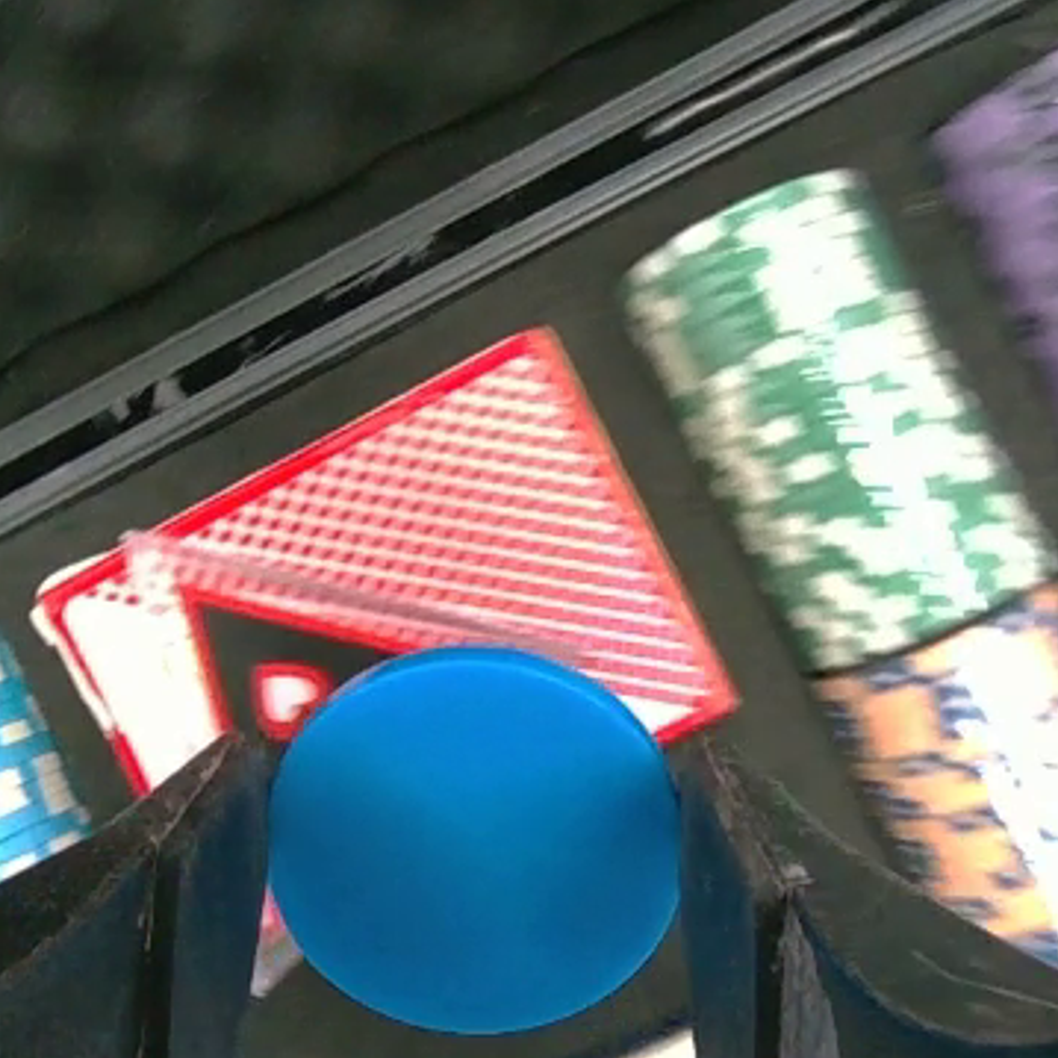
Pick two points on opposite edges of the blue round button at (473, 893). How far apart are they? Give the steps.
Real size: about 4.6 cm
Edges: (473, 649), (473, 1032)
Apparent size = 1032 - 649 = 383 px
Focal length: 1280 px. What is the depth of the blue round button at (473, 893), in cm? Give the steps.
Distance = focal length * real size / apparent size = 1280 * 4.6 / 383 = 15.4 cm
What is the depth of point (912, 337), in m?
0.18
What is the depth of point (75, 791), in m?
0.21
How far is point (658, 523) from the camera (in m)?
0.20
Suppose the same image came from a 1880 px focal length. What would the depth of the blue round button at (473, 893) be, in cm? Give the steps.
Distance = focal length * real size / apparent size = 1880 * 4.6 / 383 = 22.6 cm
